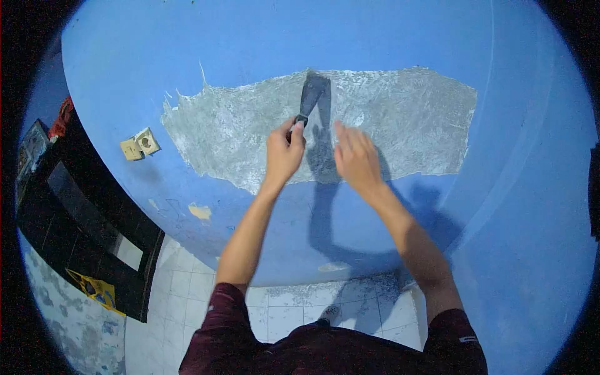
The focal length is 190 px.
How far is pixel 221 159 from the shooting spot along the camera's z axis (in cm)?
51.2

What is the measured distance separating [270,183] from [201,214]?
544 millimetres

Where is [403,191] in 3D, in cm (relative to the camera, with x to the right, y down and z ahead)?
(34.4, 0.0, 64.6)

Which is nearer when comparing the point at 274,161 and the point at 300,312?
the point at 274,161

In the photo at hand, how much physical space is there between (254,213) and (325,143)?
0.27 m

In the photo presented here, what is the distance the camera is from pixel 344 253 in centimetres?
103.4

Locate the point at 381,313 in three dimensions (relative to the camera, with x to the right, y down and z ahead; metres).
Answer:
(0.559, 0.949, 1.203)

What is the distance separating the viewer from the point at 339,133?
35.9 centimetres

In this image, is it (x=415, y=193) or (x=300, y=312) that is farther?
(x=300, y=312)

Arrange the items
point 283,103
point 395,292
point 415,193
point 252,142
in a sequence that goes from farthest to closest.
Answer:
point 395,292
point 415,193
point 252,142
point 283,103

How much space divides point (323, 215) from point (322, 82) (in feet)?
1.63

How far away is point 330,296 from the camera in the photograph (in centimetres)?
139.0

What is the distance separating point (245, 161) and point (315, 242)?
542 millimetres

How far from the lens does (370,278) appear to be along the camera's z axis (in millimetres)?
1451

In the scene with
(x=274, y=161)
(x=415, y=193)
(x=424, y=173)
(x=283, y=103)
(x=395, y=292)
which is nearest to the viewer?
(x=274, y=161)

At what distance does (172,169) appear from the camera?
0.52 meters

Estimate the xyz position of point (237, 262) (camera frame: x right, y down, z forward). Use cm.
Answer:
(-13.7, 13.4, 33.0)

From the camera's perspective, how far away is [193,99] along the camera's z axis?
36.9cm

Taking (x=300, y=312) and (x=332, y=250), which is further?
(x=300, y=312)

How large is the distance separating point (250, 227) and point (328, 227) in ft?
1.69

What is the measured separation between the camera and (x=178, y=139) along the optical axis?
1.458 ft

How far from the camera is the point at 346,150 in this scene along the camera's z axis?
1.144ft

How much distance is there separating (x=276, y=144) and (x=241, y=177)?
29.5 centimetres
